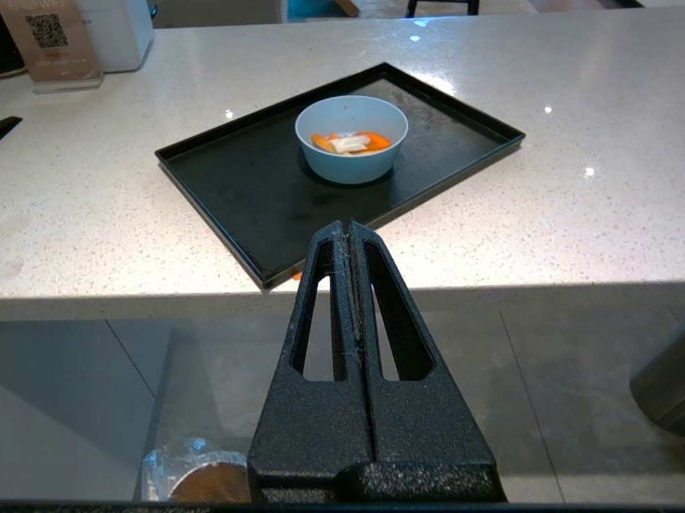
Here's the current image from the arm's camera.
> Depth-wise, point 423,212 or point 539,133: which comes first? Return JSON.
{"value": "point 423,212"}
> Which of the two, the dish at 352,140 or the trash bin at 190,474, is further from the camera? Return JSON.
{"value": "trash bin"}
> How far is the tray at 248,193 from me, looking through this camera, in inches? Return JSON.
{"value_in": 19.9}
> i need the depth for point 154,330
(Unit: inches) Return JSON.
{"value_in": 42.5}
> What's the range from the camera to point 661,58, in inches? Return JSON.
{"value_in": 29.0}
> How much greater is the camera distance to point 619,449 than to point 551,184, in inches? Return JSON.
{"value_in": 24.6}
